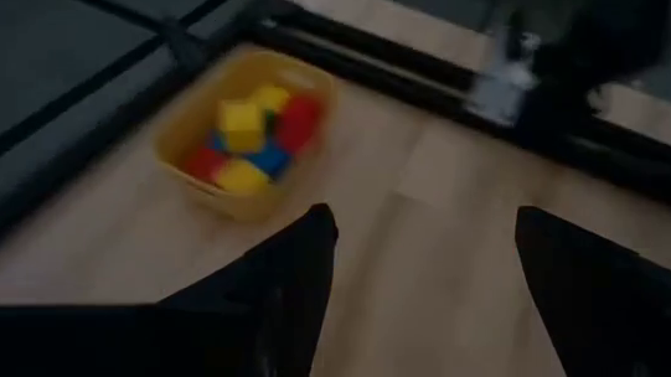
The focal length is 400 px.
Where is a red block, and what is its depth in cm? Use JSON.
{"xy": [207, 159], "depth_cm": 32.7}
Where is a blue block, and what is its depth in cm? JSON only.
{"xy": [271, 160], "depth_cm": 33.3}
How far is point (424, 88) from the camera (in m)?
0.451
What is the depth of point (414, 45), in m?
0.514
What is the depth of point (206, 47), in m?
0.431
